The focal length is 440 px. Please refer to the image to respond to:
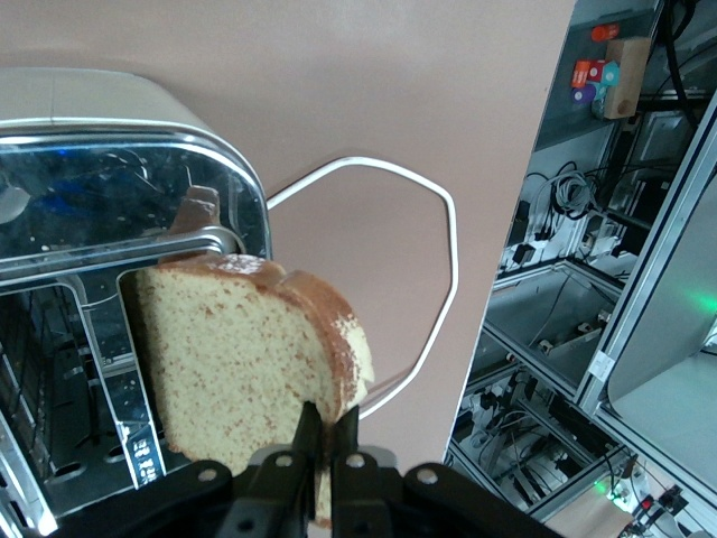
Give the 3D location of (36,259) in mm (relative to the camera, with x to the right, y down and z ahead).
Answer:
(-117, -4, 154)

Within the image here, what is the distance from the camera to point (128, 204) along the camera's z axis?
0.163 meters

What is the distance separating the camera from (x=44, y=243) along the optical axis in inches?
6.02

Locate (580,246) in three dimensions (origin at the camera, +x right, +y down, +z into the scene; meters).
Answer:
(1.029, -0.117, 2.022)

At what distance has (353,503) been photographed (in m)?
0.093

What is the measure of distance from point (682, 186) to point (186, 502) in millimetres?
1121

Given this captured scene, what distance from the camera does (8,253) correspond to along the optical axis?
0.149 metres

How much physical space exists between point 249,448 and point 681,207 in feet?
3.537

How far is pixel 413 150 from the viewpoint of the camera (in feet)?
1.487

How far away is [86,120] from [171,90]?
0.185m

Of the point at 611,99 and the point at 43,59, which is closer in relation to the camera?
the point at 43,59

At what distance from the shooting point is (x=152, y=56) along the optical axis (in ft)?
0.977

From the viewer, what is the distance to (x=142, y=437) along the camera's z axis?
0.708 ft

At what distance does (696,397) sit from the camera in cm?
132.7

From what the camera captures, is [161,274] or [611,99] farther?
[611,99]

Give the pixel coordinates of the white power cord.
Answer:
(453, 258)

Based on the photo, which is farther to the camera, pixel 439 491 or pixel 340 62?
pixel 340 62

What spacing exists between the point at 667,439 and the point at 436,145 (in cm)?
121.4
